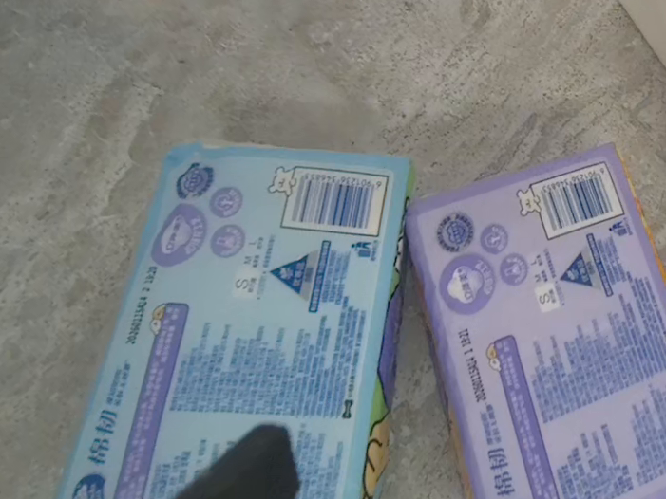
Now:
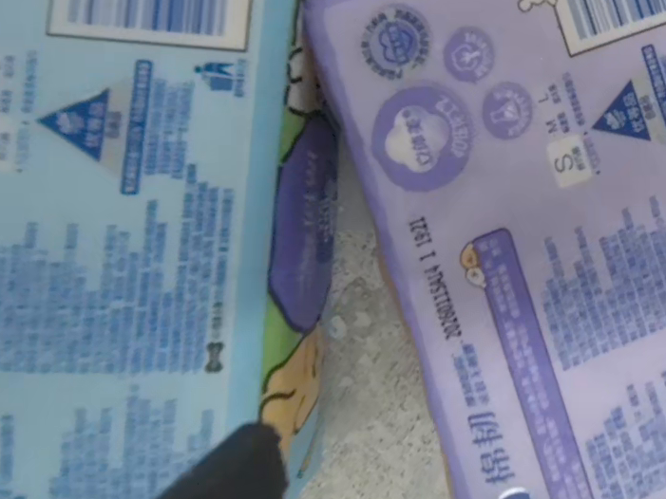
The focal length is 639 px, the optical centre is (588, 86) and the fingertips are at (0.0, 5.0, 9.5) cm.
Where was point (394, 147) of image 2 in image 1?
[452, 289]
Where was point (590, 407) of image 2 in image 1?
[559, 447]
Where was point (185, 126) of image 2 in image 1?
[344, 276]
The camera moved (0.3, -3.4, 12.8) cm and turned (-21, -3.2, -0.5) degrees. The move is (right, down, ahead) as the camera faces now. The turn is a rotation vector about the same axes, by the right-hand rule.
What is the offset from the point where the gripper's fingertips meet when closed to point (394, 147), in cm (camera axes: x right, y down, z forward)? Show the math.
Match in image 1: (452, 289)
Lens distortion: small
Without the rotation = (452, 289) rotated by (21, 3.2, 0.5) degrees = (494, 47)
Parallax in x = 494 - 394 = 100 px
Pixels from centre = 494 - 588 = -94 px
Depth = (focal length × move right - pixels from centre × move ahead) / parallax = (639 × 0.3 - (-94) × 12.8) / 100 = (191.7 - (-1203.2)) / 100 = 1394.9 / 100 = 13.9 cm
Right of the camera = (x - centre x) × depth / focal length = (394 - 588) × 13.9 / 639 = -4.2 cm
Down from the camera = (y - centre y) × depth / focal length = (147 - 86) × 13.9 / 639 = 1.3 cm
From the fingertips = (right, down, depth) - fingertips = (-4.2, 1.3, 13.9) - (0.0, 5.0, 9.5) = (-4.2, -3.7, 4.4) cm
Between the fingers? no
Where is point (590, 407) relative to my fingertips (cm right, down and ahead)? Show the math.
Match in image 1: (559, 447)
Lens distortion: small
Without the rotation = (559, 447) rotated by (21, 3.2, 0.5) degrees = (595, 181)
Parallax in y = 181 - 407 = -226 px
Pixels from centre = 181 - 86 = 95 px
Depth = (focal length × move down - pixels from centre × move ahead) / parallax = (639 × (-3.4) - 95 × 12.8) / (-226) = (-2172.6 - 1216) / (-226) = -3388.6 / (-226) = 15.0 cm
Right of the camera ≈ 0.0 cm
Down from the camera ≈ 7.1 cm
From the fingertips = (right, down, depth) - fingertips = (0.0, 7.1, 15.0) - (0.0, 5.0, 9.5) = (0.0, 2.1, 5.5) cm
Between the fingers? no
